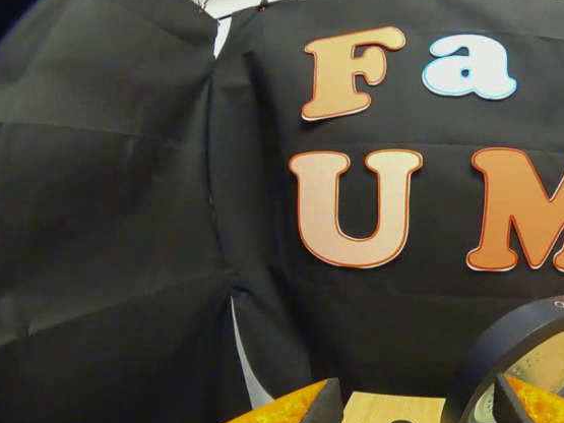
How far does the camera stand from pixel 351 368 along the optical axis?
823 mm

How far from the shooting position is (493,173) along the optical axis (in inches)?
22.81

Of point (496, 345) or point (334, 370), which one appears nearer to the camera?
point (496, 345)

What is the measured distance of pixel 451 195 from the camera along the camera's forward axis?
2.061 feet

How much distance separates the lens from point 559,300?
0.209 m

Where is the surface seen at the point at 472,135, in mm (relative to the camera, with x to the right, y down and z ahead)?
(401, -204, 611)

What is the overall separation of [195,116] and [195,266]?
468mm

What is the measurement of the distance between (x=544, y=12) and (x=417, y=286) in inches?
36.62

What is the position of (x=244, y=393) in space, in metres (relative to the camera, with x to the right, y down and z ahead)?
(-0.179, 0.635, 0.908)

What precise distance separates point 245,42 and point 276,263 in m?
0.791

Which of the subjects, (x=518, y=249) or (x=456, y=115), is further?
(x=456, y=115)

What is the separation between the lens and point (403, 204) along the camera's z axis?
0.682 m

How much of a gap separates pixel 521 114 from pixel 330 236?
56.8cm

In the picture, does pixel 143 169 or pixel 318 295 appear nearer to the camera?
pixel 143 169

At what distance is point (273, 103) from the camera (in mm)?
860

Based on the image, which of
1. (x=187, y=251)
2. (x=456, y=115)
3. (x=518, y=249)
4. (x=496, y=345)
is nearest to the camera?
(x=496, y=345)

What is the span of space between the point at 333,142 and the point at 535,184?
1.581ft

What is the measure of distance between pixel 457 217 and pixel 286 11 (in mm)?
893

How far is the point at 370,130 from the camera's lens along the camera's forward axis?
28.58 inches

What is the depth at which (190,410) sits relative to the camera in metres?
0.696

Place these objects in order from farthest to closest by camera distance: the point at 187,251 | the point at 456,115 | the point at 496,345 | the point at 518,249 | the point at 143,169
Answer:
1. the point at 187,251
2. the point at 143,169
3. the point at 456,115
4. the point at 518,249
5. the point at 496,345

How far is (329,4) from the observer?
815 millimetres

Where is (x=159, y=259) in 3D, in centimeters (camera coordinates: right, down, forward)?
(-30.3, 11.5, 73.5)
